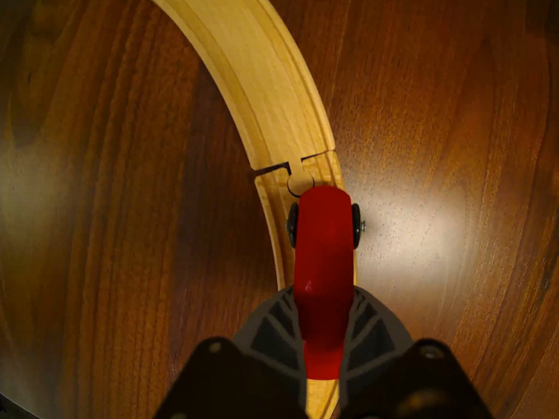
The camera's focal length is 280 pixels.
the red train near (x=323, y=252), width
[inches]
Answer: 0.9 inches.
Tell me the distance from the camera to the red train near (x=323, y=252). [inches]
Answer: 4.2 inches.
Measure the red train near (x=323, y=252) for me, longest side. [inches]
Answer: 3.2 inches.
